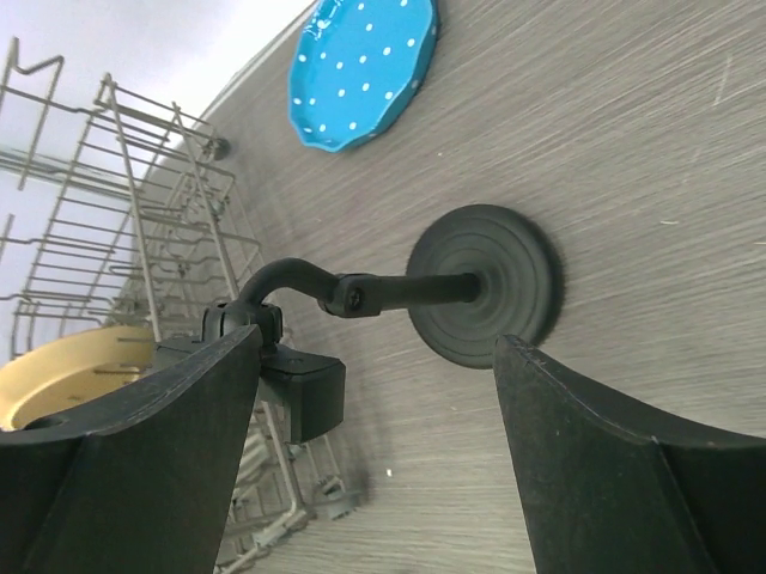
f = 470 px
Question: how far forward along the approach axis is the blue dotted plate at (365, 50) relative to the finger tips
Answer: Roughly 0.386 meters.

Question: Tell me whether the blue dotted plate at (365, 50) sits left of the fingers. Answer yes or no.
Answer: Yes.

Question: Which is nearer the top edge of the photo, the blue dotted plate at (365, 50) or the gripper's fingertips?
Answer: The blue dotted plate at (365, 50).

